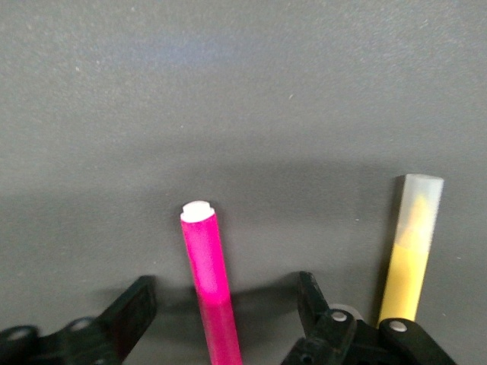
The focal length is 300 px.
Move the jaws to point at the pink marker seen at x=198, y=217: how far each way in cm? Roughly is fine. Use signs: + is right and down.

-1, -5

